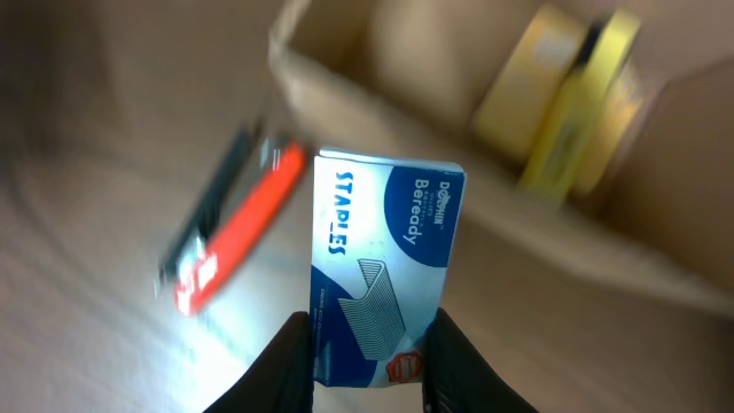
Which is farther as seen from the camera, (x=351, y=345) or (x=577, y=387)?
(x=577, y=387)

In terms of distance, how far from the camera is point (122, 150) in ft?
0.69

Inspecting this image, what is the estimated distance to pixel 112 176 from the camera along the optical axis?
211 mm

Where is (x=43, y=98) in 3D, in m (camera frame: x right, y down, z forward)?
(-0.183, -0.061, 0.210)

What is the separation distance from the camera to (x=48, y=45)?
0.21 metres

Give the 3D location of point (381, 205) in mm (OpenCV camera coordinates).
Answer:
(4, 0, 74)

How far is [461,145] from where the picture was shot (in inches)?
8.78

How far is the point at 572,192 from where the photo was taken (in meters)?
0.22

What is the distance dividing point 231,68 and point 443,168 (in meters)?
0.18

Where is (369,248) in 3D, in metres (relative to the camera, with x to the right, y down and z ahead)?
(0.001, 0.009, 0.077)

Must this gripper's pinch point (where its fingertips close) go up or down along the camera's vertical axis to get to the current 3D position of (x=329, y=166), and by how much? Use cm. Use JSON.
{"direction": "up", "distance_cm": 4.2}

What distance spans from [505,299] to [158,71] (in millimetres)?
245

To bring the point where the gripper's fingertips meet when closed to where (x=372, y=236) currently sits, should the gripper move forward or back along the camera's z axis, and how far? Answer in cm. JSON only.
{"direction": "back", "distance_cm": 1.9}

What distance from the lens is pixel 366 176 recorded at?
73 mm

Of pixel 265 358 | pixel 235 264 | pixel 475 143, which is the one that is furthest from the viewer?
pixel 475 143

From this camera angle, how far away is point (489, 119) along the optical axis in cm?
21.6

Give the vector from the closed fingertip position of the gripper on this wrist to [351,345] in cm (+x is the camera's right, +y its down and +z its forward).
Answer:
(-0.2, -0.4, -1.2)

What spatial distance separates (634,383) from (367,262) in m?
0.24

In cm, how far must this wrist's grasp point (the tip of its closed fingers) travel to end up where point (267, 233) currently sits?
13.4

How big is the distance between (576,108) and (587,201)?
0.195ft

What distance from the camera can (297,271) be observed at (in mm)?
216

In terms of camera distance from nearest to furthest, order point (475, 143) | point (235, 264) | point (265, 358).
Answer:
point (265, 358), point (235, 264), point (475, 143)

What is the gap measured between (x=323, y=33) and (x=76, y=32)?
6.02 inches

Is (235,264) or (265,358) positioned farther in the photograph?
(235,264)

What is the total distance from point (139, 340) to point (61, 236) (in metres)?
0.07

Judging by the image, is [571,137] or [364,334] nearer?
[364,334]

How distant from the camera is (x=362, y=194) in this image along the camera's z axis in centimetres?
7.4
